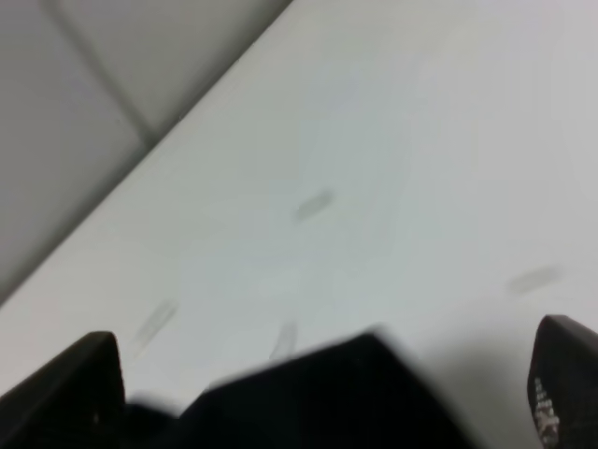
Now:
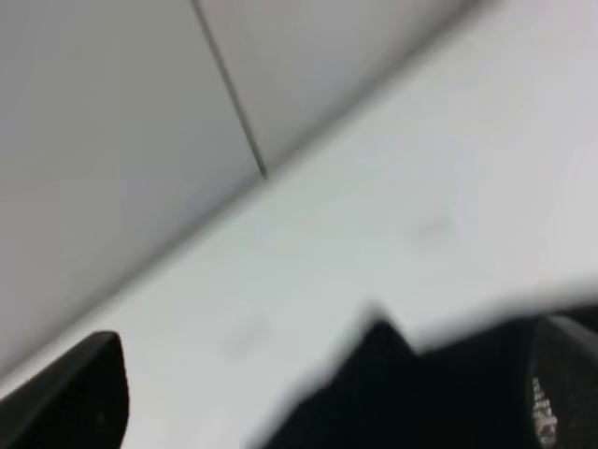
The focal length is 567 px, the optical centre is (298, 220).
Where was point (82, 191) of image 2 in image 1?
out of view
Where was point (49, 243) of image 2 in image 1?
out of view
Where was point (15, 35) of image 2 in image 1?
out of view
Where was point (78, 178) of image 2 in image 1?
out of view
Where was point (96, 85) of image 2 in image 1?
out of view
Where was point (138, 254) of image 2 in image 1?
[61, 225]
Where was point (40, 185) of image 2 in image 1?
out of view
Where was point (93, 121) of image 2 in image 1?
out of view
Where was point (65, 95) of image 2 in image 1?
out of view
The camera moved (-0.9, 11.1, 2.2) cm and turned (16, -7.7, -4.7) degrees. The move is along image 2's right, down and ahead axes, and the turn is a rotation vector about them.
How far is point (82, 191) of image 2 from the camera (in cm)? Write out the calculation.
Match in image 1: out of view, so can't triangulate
Depth by eye ≈ 47.1 cm
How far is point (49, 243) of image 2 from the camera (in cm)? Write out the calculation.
Match in image 1: out of view, so can't triangulate
Depth by eye ≈ 46.2 cm
